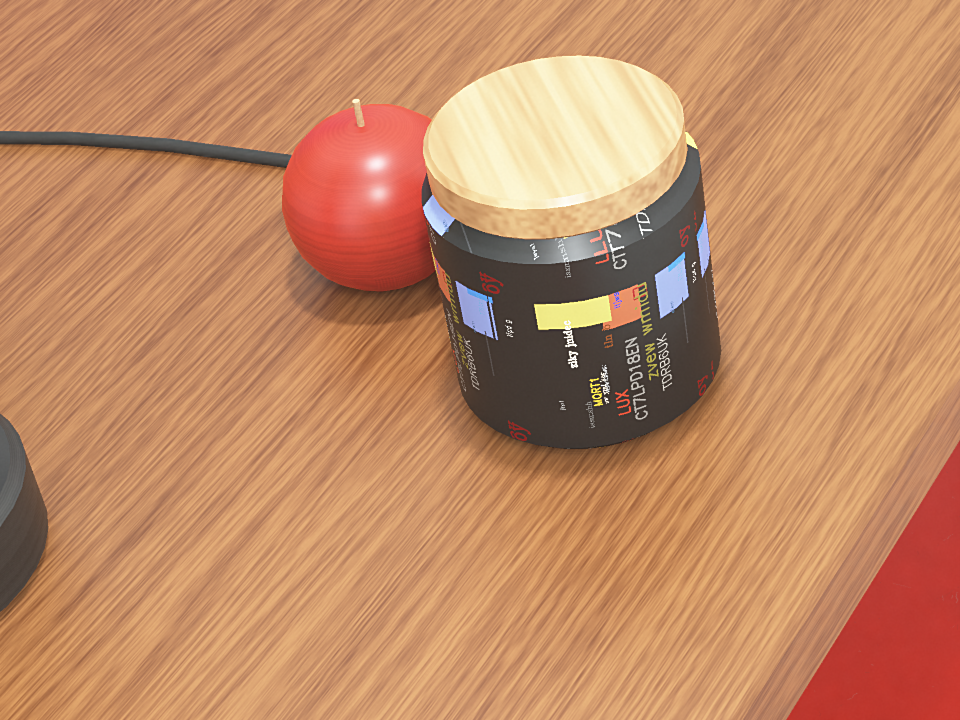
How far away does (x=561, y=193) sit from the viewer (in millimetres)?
698

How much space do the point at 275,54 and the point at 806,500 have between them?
35.8 centimetres

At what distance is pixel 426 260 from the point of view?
81.6 centimetres

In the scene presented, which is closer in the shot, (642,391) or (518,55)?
(642,391)

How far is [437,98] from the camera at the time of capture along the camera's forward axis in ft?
3.066

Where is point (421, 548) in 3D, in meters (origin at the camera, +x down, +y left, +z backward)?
(0.060, 0.018, -0.737)

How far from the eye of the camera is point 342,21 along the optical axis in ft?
3.252

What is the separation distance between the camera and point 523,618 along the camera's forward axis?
2.319ft

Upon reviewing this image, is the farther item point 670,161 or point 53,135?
point 53,135

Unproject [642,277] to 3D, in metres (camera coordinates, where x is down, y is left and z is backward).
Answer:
(-0.025, -0.050, -0.716)

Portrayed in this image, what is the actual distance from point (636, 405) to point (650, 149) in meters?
0.087

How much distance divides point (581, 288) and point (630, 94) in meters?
0.067

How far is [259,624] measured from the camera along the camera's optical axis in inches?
28.42

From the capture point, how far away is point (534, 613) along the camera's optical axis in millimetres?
708

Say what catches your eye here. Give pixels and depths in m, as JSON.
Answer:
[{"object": "jar", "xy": [572, 251], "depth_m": 0.705}]

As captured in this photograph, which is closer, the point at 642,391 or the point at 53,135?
the point at 642,391

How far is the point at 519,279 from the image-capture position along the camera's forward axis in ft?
2.336

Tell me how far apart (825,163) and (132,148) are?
278 mm
